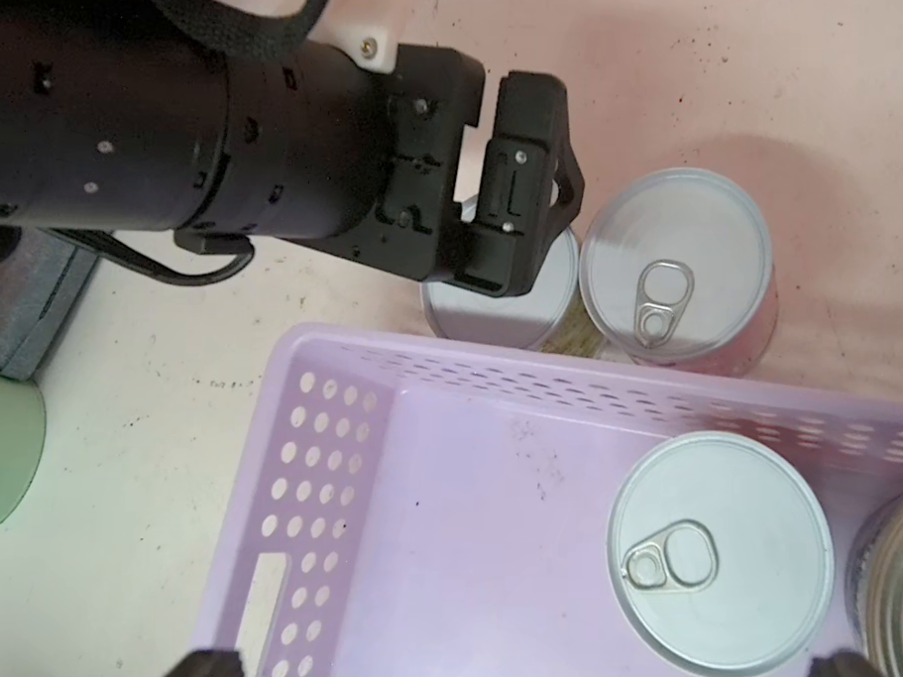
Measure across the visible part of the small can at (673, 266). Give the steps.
True size ≈ 7.8 cm
Opposite edges: (583, 252), (775, 283)
Size in the image = √((775 − 583)² + (283 − 252)²) = 194 px
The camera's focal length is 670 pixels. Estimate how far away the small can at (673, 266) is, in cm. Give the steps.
Depth = focal length × true size ÷ size in the image = 670 × 7.8 ÷ 194 = 26.9 cm
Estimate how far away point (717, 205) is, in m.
0.27
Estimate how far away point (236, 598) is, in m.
0.28
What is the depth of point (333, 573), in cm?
32.9
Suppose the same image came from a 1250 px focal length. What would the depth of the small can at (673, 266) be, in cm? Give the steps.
Depth = focal length × true size ÷ size in the image = 1250 × 7.8 ÷ 194 = 50.3 cm
